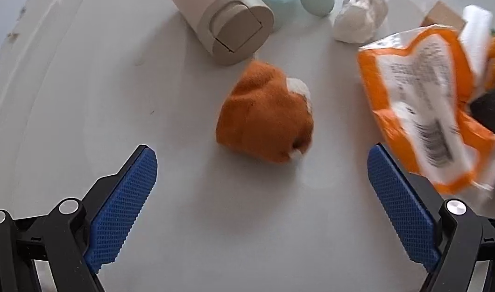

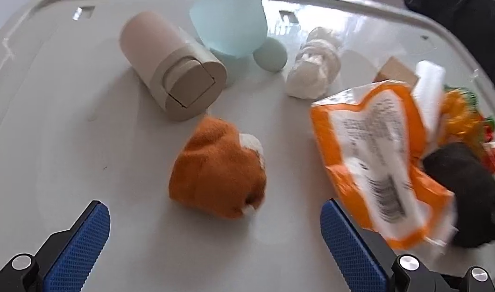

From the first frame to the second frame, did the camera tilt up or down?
Up
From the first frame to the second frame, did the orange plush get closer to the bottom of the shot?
Yes
